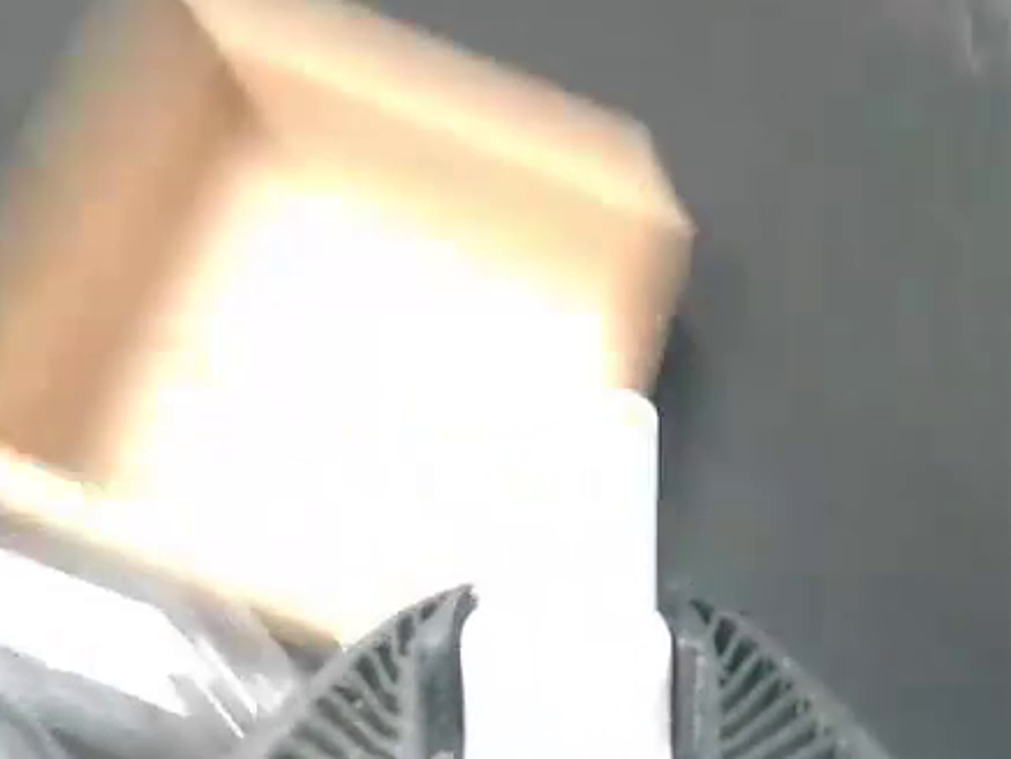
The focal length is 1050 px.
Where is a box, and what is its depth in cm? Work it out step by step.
Position in the image: (313, 371)
Edges: (1, 182), (529, 401)
Size in the image = sqrt((529 - 1)^2 + (401 - 182)^2) = 572 px
Actual size: about 18.4 cm
Depth = focal length * actual size / size in the image = 1050 * 18.4 / 572 = 33.8 cm
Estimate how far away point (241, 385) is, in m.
0.322
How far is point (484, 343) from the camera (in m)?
0.336
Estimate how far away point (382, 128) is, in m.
0.314
